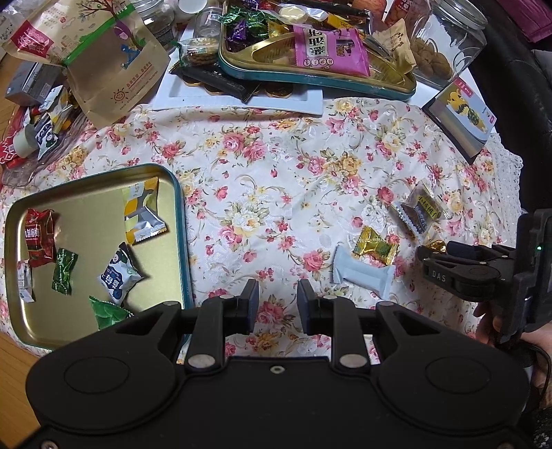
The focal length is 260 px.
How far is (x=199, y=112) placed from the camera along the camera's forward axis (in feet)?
0.929

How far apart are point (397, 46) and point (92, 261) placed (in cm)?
53.5

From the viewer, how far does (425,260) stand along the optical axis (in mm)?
220

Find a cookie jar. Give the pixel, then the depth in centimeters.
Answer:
(445,45), 27.7 centimeters

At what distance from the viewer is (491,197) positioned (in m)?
0.320

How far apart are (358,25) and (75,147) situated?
1.516 feet

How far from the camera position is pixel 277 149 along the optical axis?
29.5 centimetres

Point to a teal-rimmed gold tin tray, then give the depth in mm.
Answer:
(86, 221), 261 mm

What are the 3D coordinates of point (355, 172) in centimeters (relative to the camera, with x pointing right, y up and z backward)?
(9.5, 6.6, -30.6)

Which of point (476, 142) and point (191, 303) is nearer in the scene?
point (191, 303)

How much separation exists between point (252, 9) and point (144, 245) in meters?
0.349

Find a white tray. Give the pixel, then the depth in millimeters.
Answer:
(233, 101), 293 millimeters

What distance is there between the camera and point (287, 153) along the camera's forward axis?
0.970 feet

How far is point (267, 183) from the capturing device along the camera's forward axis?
0.962 feet

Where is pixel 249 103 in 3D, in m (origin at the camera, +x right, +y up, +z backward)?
(-0.036, 0.152, -0.296)

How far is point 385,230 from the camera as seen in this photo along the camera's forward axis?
0.293 metres

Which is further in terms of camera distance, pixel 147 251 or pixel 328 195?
pixel 328 195

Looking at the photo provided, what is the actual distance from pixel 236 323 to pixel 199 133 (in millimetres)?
269

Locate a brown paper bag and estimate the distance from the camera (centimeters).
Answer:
[104, 59], 22.0 centimeters

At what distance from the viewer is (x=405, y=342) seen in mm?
64

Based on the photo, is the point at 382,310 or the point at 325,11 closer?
the point at 382,310
